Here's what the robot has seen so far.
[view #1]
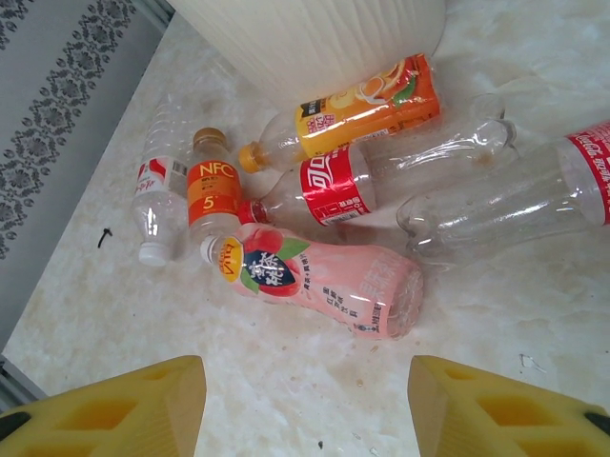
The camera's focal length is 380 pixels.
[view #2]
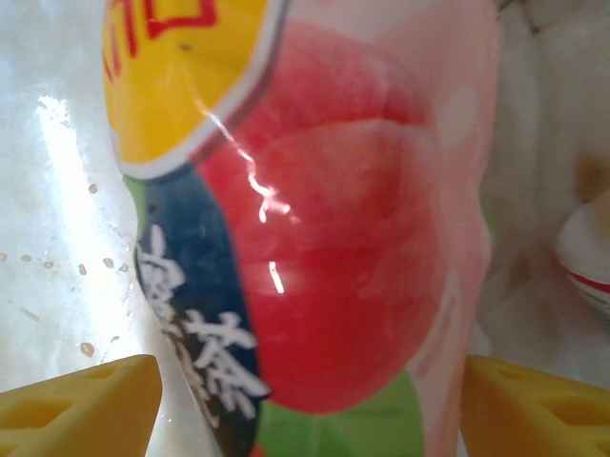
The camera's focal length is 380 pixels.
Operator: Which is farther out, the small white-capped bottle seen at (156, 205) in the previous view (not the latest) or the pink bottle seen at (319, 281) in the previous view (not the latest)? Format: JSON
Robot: {"value": "small white-capped bottle"}
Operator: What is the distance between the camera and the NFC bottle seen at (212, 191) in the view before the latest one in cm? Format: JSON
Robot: {"value_cm": 37.6}
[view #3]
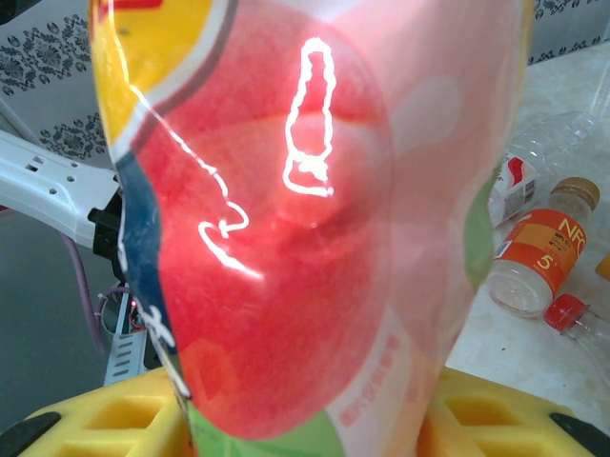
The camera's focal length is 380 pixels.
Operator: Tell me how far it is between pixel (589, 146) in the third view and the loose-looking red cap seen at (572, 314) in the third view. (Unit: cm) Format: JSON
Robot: {"value_cm": 26.6}
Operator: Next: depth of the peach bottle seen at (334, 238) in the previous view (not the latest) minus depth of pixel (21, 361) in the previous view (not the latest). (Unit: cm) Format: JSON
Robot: {"value_cm": -5.5}
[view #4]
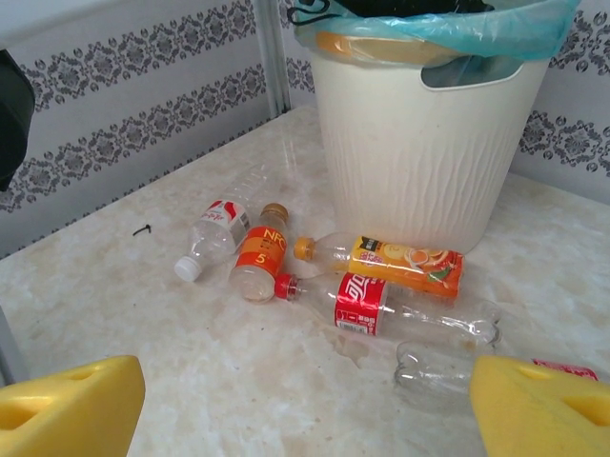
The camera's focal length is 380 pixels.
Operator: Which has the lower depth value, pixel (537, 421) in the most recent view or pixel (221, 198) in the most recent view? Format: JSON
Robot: {"value": "pixel (537, 421) in the most recent view"}
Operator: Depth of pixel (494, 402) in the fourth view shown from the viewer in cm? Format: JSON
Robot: {"value_cm": 8.3}
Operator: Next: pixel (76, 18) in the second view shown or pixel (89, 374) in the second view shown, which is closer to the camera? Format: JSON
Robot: {"value": "pixel (89, 374) in the second view shown"}
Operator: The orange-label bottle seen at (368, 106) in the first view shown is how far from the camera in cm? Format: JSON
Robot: {"value_cm": 31.7}
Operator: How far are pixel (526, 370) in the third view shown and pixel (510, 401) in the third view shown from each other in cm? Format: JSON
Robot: {"value_cm": 29.6}
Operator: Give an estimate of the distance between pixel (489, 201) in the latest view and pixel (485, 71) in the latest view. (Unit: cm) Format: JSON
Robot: {"value_cm": 18.2}
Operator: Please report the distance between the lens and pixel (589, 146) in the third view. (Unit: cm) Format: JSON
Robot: {"value_cm": 44.7}
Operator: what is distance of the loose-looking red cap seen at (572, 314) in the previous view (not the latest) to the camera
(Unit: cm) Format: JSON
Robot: {"value_cm": 29.0}
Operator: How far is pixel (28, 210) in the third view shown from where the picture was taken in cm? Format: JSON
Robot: {"value_cm": 33.4}
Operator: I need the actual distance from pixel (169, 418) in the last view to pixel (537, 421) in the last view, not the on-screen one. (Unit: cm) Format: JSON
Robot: {"value_cm": 39.1}
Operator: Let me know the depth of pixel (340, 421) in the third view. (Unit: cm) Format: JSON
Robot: {"value_cm": 5.4}
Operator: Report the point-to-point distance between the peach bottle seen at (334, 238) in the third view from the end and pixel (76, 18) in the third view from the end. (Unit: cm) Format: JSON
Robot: {"value_cm": 9.8}
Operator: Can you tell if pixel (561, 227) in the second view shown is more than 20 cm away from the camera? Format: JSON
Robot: {"value": false}
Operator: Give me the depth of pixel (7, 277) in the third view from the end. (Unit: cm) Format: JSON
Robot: {"value_cm": 10.7}
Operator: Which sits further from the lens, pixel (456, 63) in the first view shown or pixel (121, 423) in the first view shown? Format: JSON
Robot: {"value": "pixel (456, 63) in the first view shown"}
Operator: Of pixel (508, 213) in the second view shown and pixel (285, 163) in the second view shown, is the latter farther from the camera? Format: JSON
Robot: {"value": false}
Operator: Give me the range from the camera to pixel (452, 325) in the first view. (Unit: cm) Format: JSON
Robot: {"value_cm": 27.6}
